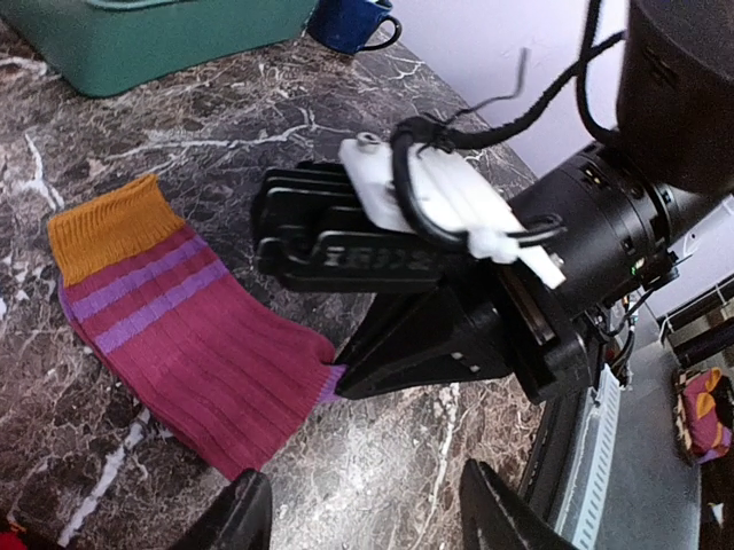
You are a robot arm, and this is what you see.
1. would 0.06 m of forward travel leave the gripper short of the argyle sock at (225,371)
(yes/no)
yes
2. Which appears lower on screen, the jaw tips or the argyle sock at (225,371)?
the jaw tips
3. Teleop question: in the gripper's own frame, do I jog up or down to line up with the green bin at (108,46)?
up
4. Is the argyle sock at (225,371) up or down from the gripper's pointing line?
down
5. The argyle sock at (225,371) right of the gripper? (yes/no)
no
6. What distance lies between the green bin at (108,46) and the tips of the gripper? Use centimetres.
27.5
